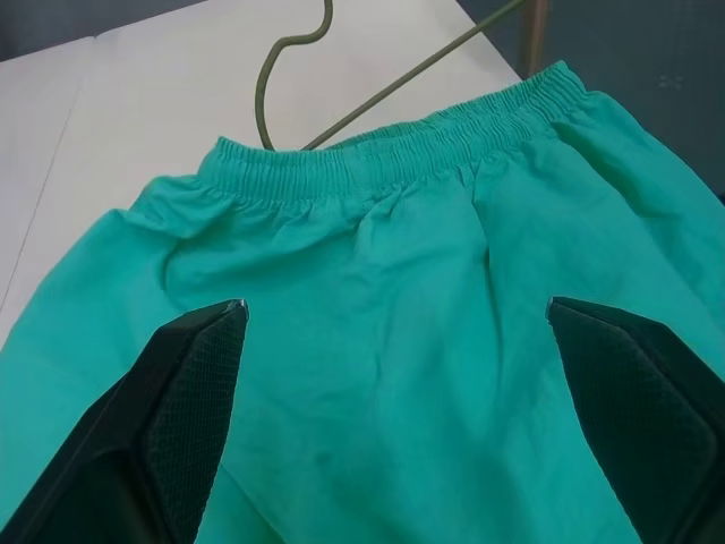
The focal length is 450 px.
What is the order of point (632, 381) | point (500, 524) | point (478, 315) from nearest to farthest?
point (632, 381) → point (500, 524) → point (478, 315)

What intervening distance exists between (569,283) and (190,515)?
0.166 meters

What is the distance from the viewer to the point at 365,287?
0.210m

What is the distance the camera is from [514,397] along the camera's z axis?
0.172 m

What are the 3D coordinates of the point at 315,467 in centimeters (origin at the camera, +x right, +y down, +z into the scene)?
(-1.8, 7.4, 17.3)

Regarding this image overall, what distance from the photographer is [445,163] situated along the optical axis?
244 mm

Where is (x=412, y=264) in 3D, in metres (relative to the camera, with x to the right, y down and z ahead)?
(0.023, -0.005, 0.210)

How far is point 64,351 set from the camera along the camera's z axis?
0.748 ft

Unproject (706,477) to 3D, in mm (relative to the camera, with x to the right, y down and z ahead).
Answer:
(46, 27, 60)

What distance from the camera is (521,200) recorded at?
219 mm

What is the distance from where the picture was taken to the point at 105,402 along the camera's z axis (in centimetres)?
6.5

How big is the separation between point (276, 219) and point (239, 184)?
0.093 ft

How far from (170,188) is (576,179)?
0.211 m

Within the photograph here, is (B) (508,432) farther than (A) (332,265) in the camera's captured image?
No

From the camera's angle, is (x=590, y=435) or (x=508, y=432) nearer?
(x=590, y=435)

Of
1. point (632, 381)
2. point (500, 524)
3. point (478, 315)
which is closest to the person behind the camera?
point (632, 381)

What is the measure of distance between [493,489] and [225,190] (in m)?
0.190

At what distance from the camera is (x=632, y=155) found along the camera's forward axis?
8.68 inches

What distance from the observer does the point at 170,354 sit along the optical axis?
0.072m

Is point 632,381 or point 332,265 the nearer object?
point 632,381

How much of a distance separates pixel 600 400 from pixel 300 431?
12.7cm

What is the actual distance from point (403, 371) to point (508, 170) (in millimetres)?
123

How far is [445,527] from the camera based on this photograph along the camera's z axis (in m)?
0.150
